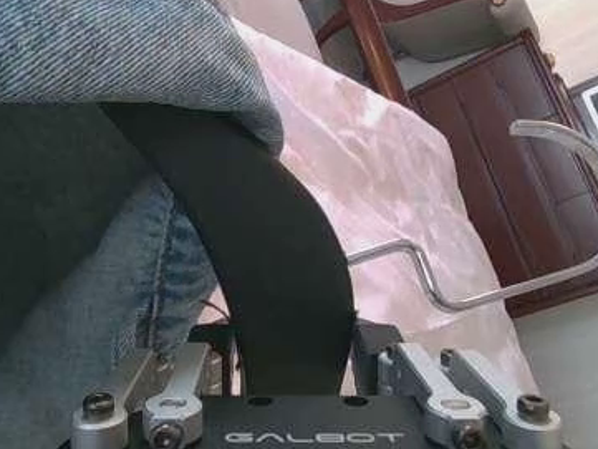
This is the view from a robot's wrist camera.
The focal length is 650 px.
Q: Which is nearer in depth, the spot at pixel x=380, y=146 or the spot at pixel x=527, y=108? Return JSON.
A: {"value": "spot at pixel x=380, y=146"}
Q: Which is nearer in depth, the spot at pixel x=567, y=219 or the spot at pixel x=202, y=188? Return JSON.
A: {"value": "spot at pixel x=202, y=188"}
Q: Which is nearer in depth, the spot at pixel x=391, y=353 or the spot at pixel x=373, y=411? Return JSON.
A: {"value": "spot at pixel x=373, y=411"}
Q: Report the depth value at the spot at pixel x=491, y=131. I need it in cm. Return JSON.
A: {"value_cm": 292}
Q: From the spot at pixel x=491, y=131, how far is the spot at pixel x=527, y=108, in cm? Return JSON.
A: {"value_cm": 18}
